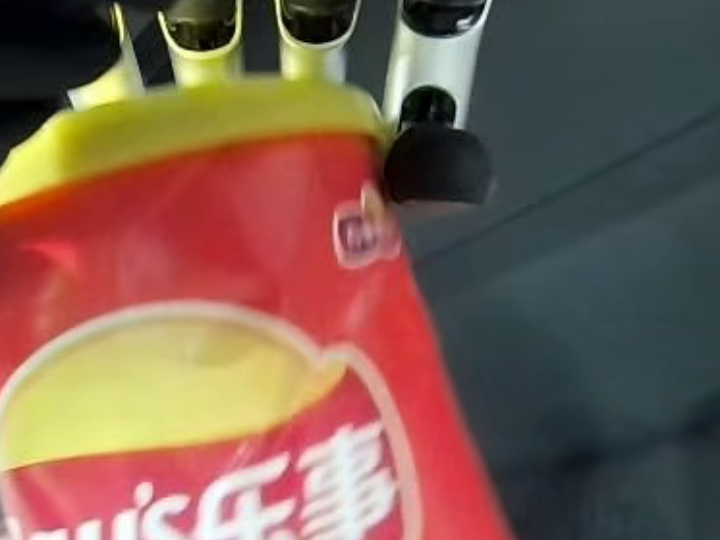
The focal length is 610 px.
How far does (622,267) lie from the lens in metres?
0.492

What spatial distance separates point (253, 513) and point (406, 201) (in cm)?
6.2

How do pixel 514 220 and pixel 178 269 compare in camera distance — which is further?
pixel 514 220

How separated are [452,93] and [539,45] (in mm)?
342

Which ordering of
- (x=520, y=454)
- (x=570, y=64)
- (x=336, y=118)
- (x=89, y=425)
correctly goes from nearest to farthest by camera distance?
(x=89, y=425), (x=336, y=118), (x=570, y=64), (x=520, y=454)

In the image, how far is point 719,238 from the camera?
1.510ft

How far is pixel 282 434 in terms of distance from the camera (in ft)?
0.305

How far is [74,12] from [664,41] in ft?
1.425

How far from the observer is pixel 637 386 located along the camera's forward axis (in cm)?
53.4

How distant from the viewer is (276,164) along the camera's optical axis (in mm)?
96

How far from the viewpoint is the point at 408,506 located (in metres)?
0.105

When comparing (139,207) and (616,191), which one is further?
(616,191)

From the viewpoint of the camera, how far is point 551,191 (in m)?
0.483

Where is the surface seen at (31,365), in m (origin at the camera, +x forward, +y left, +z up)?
(0.088, 0.050, -0.015)

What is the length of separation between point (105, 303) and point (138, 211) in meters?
0.015

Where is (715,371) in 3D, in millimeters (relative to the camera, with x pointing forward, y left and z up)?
(505, -258, -73)

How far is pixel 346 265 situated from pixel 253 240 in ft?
0.056

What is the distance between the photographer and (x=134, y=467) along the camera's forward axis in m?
0.086

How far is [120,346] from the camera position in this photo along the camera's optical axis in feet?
0.284

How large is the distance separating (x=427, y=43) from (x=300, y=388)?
0.071 metres

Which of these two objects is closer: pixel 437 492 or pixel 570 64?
pixel 437 492

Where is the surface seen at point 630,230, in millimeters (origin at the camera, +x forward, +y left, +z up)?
(477, -191, 30)

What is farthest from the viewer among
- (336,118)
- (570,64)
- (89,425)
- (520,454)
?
(520,454)
